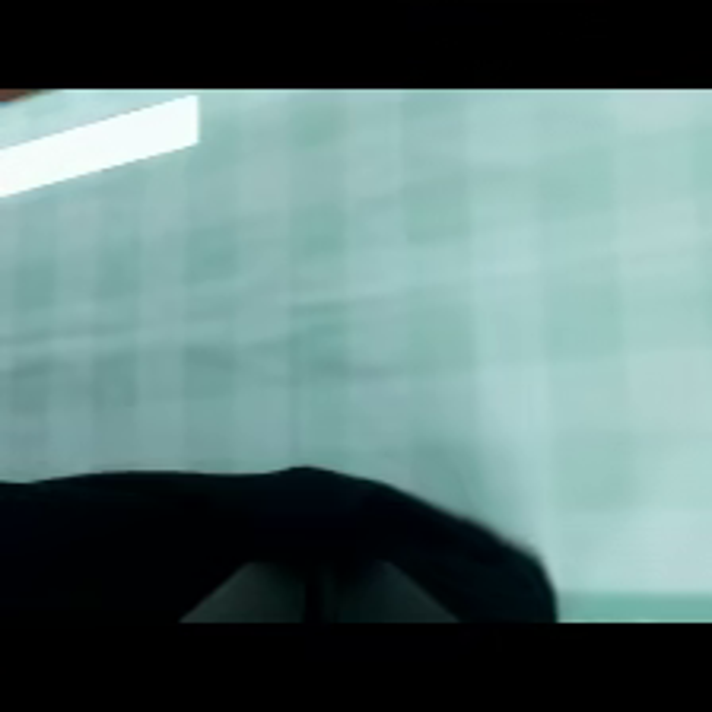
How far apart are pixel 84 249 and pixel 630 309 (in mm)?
391

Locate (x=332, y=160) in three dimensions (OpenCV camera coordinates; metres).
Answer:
(0.016, -0.159, 0.493)

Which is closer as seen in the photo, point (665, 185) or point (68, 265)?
point (665, 185)

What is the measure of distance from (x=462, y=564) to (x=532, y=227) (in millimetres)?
201

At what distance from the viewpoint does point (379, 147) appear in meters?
0.481

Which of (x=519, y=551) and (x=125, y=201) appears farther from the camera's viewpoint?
(x=125, y=201)

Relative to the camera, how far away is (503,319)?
428 mm

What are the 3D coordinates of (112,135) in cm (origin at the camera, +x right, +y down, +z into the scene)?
(-15.4, -20.4, 57.1)

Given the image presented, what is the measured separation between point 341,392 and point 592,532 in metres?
0.166

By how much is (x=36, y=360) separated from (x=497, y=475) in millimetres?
357

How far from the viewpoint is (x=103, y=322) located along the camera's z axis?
54.2 centimetres

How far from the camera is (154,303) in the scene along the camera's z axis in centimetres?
52.7

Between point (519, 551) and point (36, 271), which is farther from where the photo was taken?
point (36, 271)

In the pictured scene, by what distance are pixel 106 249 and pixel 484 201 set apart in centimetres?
28.2

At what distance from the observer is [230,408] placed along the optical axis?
488mm

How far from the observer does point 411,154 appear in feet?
1.548

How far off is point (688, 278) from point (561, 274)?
6.5 centimetres

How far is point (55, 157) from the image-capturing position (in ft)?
1.936

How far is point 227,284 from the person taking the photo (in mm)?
506

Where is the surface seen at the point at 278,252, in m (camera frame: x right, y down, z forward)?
(-0.021, -0.097, 0.495)

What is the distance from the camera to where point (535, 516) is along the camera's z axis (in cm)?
39.9
